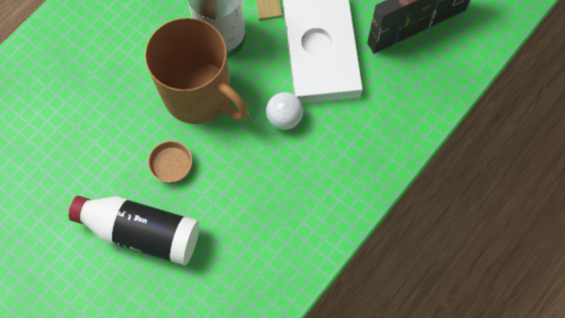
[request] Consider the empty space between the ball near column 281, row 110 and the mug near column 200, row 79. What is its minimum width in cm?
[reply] 3
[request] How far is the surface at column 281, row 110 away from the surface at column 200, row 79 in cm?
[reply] 12
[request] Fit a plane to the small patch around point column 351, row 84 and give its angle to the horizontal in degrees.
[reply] 2
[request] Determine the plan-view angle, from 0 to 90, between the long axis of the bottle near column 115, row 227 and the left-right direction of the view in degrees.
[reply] 17
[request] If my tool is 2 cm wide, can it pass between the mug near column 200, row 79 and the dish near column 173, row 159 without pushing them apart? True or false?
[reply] true
